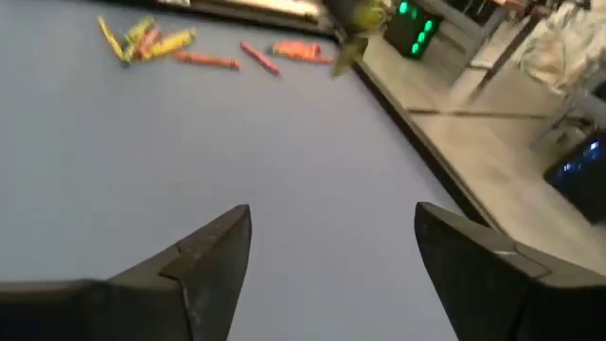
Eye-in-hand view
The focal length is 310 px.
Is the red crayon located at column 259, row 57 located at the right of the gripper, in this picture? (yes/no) No
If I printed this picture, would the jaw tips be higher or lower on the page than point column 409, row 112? Lower
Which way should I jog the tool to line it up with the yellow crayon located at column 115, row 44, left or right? Left
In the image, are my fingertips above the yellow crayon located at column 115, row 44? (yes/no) No
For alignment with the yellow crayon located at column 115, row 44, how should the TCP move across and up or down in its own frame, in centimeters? 24.9cm to the left; 6.8cm up
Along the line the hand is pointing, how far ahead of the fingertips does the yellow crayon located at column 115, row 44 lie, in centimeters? Approximately 32.3cm
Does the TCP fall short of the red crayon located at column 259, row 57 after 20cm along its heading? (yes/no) Yes
